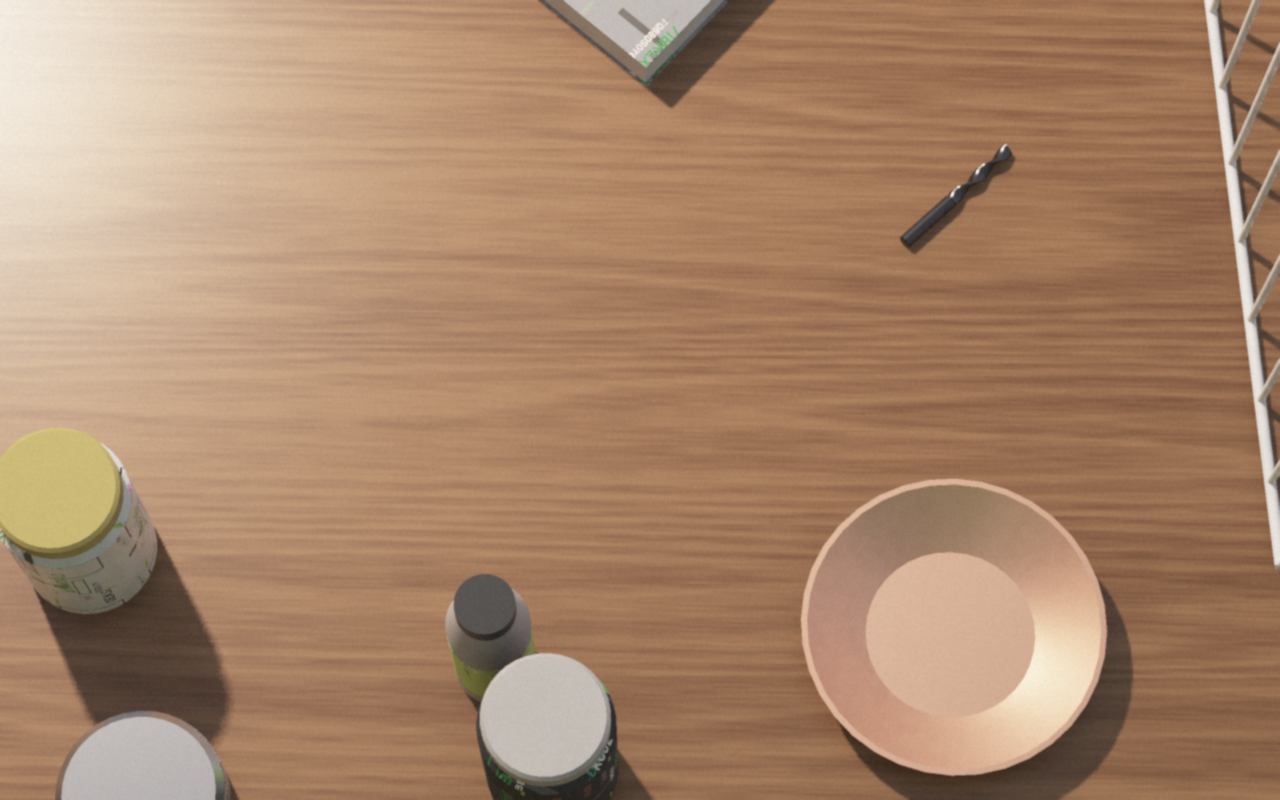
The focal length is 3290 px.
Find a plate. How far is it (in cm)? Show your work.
Position in the image: (953, 627)
Edge pixels: (846, 519), (1061, 734)
Span in the image = sqrt((1061 - 846)^2 + (734 - 519)^2) = 304 px
Physical span ≈ 15.5 cm
Depth = focal length * physical span / span in the image = 3290 * 15.5 / 304 = 167.7 cm
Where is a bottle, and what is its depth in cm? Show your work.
Position in the image: (486, 631)
Edge pixels: (452, 658), (522, 598)
Span in the image = sqrt((522 - 452)^2 + (658 - 598)^2) = 92 px
Physical span ≈ 4.7 cm
Depth = focal length * physical span / span in the image = 3290 * 4.7 / 92 = 168.1 cm
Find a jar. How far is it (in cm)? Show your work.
Position in the image: (548, 732)
Edge pixels: (476, 726), (616, 726)
Span in the image = 616 - 476 = 140 px
Physical span ≈ 6.6 cm
Depth = focal length * physical span / span in the image = 3290 * 6.6 / 140 = 155.1 cm
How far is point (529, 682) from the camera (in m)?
1.57
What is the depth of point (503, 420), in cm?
174.1
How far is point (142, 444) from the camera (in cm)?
173.8
